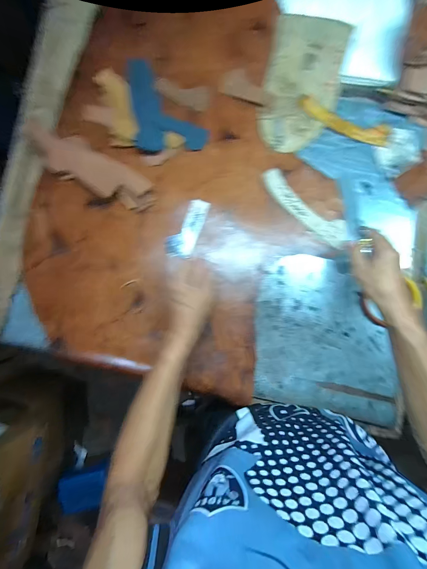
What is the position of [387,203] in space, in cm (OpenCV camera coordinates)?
(34.5, -16.1, 51.7)

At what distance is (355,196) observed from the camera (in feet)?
1.723

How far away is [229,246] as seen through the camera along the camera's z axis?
52.5cm

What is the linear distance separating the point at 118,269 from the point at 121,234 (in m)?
0.073

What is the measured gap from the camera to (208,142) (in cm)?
54.4

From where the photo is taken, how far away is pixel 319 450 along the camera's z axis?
32.8 centimetres

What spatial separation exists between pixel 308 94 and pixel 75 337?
673 mm

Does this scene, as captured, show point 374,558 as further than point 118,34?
No

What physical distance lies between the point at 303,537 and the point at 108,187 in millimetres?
574

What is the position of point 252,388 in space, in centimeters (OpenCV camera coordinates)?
(7.4, 19.4, 48.7)

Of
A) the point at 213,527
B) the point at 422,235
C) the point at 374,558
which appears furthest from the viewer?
the point at 422,235

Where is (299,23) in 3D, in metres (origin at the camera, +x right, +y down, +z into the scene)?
(0.171, -0.518, 0.519)

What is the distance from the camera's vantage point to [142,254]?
1.780 ft

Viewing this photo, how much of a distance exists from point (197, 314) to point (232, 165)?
32.5 cm

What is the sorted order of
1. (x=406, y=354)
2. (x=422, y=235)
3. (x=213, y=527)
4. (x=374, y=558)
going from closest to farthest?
(x=374, y=558) < (x=213, y=527) < (x=406, y=354) < (x=422, y=235)

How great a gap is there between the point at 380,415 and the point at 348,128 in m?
0.559

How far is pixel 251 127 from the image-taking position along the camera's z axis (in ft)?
1.748

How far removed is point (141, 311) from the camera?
0.532 metres

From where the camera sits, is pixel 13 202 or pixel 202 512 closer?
pixel 202 512

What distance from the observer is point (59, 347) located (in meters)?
0.511

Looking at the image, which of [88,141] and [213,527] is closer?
[213,527]

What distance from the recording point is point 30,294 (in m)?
0.530

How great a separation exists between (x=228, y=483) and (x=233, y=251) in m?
0.372
